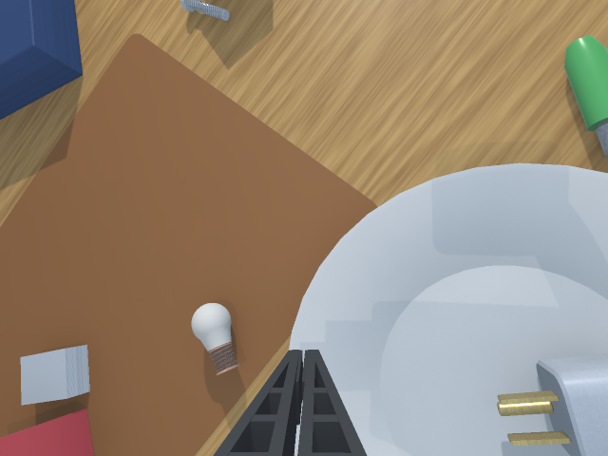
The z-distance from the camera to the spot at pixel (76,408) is 21.5 cm.
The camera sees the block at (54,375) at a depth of 20.5 cm.
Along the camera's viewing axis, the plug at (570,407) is 11.1 cm out.
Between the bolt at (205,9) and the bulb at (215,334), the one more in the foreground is the bulb.
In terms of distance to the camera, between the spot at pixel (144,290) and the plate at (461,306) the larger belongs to the spot at pixel (144,290).
